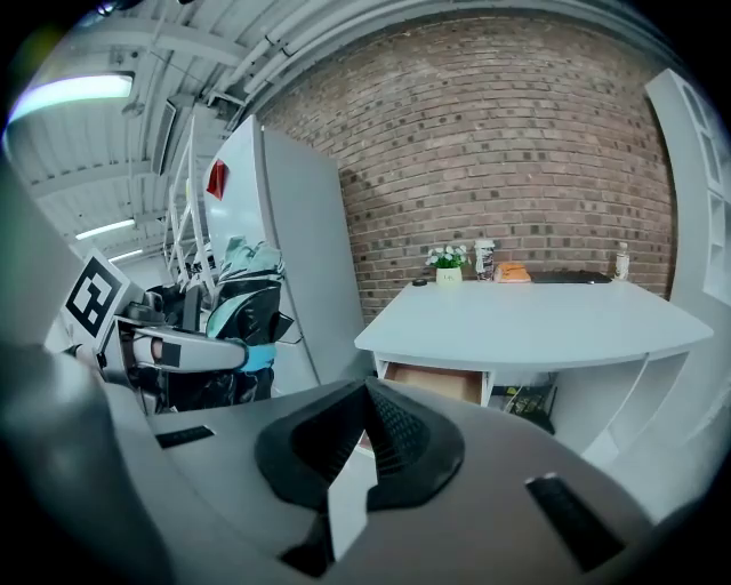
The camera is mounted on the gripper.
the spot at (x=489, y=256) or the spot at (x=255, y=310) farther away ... the spot at (x=489, y=256)
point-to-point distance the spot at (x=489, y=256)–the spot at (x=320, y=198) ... 0.790 m
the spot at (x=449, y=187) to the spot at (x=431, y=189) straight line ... 0.087 m
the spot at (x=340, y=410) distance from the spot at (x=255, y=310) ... 0.127 m
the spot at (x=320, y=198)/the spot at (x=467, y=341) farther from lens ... the spot at (x=320, y=198)
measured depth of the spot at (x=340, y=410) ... 0.079 m
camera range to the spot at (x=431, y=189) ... 0.731 m
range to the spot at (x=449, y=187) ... 0.693 m
